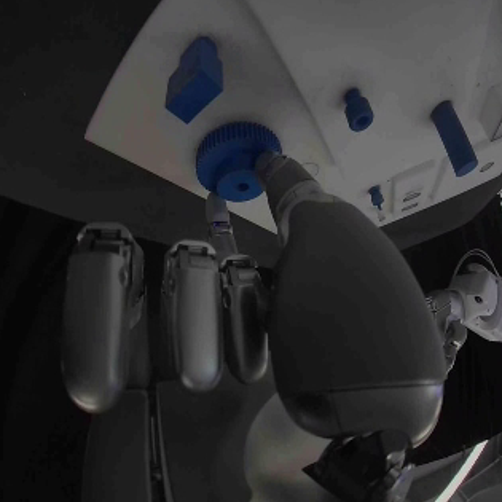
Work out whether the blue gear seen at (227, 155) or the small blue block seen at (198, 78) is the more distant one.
The blue gear sits farther back.
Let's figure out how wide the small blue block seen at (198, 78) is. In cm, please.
2.6cm, roughly.
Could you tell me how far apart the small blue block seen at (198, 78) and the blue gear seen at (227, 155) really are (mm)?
I'd say 58mm.
